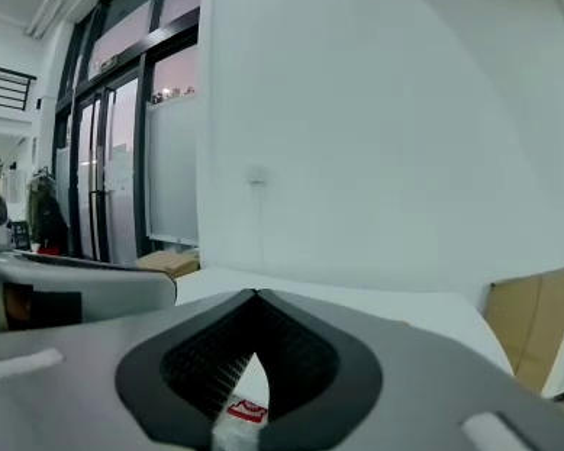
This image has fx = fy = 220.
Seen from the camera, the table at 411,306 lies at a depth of 66.1 cm.
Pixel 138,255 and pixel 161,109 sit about 130.2 cm from each other.
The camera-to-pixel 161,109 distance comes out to 150.8 cm.
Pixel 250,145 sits 97.9 cm from the camera.
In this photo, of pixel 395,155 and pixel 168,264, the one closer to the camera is pixel 395,155.
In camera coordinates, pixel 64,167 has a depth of 216.6 cm.
